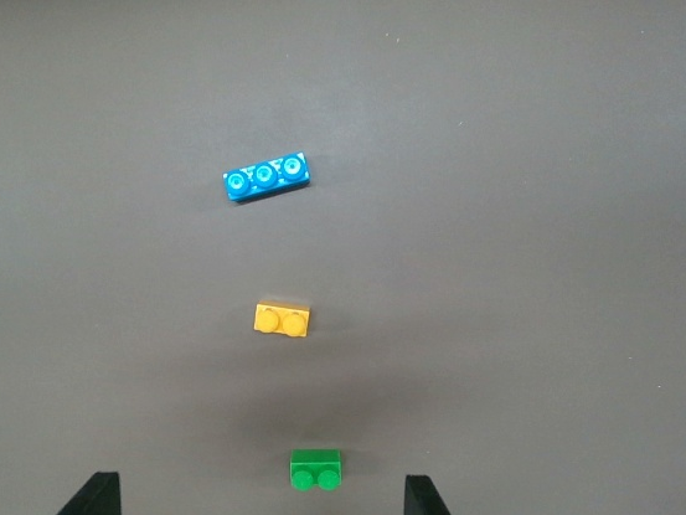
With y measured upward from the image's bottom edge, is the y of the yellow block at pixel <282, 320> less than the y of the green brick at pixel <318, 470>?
no

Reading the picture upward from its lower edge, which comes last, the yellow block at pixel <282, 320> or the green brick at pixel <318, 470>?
the yellow block

